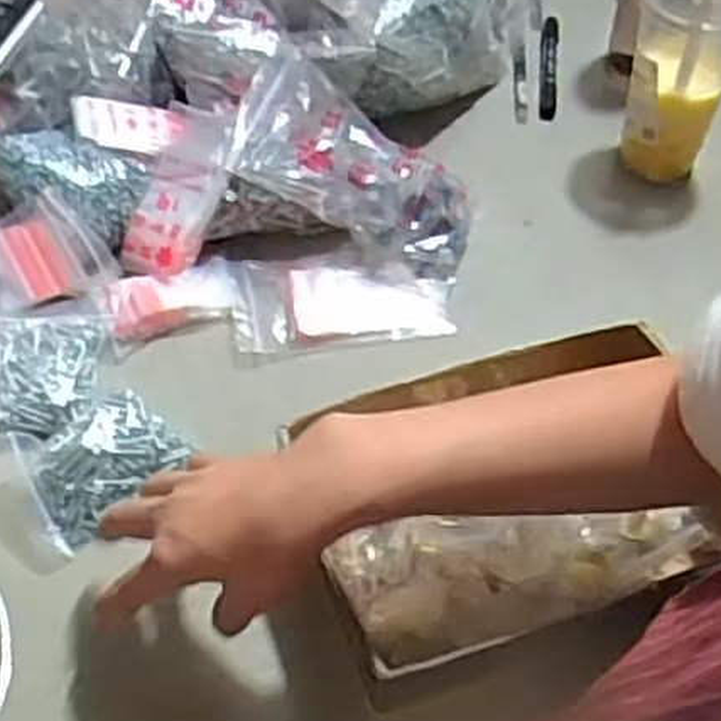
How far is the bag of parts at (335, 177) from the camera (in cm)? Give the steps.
Edge pixels: (240, 100), (469, 236)
Real size ~ 20.2 cm
Size in pixels = sqrt((469 - 240)**2 + (236 - 100)**2) = 266 px
Focal length ~ 1010 px
Depth = focal length * real size / size in pixels = 1010 * 20.2 / 266 = 76.7 cm
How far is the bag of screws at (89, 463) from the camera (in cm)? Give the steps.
Edge pixels: (50, 542), (180, 434)
Real size ~ 10.9 cm
Size in pixels = sqrt((180 - 50)**2 + (542 - 434)**2) = 169 px
Depth = focal length * real size / size in pixels = 1010 * 10.9 / 169 = 65.1 cm
